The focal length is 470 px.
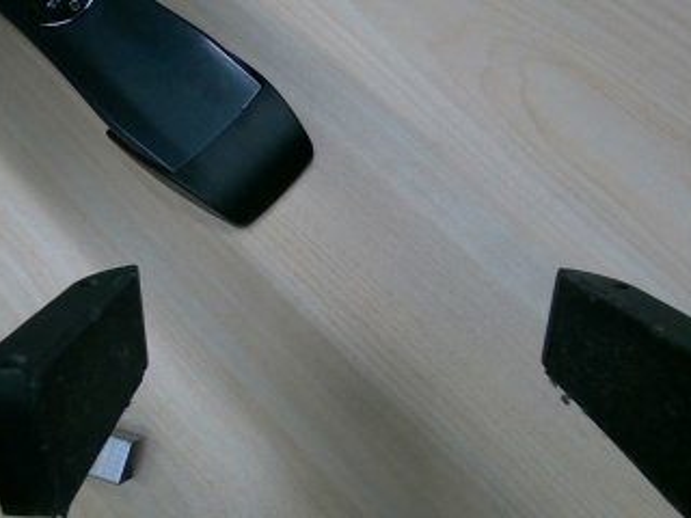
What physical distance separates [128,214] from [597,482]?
0.17 meters

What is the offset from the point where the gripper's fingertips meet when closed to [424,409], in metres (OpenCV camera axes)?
(0.025, 0.039, 0.032)

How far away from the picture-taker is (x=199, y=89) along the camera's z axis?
153 mm

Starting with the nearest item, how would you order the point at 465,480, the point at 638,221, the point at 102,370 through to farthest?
the point at 102,370 < the point at 465,480 < the point at 638,221

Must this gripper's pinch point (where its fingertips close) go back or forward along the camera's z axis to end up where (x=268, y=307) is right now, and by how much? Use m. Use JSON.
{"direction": "forward", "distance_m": 0.038}

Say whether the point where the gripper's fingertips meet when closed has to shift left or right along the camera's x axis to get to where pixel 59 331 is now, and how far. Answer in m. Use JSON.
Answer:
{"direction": "left", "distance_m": 0.039}

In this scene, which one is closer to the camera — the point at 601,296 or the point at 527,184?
the point at 601,296

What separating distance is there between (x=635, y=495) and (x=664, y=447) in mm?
86

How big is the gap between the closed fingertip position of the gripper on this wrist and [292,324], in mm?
43

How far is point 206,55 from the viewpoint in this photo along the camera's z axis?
15.6 centimetres

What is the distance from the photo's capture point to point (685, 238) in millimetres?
160

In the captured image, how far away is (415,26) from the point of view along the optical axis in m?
0.18

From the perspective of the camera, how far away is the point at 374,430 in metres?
0.14

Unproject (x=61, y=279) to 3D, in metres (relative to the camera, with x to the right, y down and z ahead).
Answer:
(-0.097, 0.007, 0.152)

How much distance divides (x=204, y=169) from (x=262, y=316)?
0.05m

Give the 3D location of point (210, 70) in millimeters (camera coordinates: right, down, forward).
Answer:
(-46, -64, 155)

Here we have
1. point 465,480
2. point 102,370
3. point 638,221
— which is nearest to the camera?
point 102,370

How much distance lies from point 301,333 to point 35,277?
0.308 feet

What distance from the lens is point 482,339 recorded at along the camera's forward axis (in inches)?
5.91

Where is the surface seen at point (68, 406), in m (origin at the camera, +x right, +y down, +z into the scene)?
(-0.040, 0.021, 0.063)

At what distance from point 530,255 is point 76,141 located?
164mm

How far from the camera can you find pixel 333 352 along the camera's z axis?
0.15 meters

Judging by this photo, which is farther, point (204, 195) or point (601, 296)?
point (204, 195)

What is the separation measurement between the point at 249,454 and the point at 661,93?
18.4 cm

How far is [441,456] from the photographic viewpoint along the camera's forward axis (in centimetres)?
14.1

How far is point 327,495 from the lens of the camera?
0.452 feet

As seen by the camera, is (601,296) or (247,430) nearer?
(601,296)
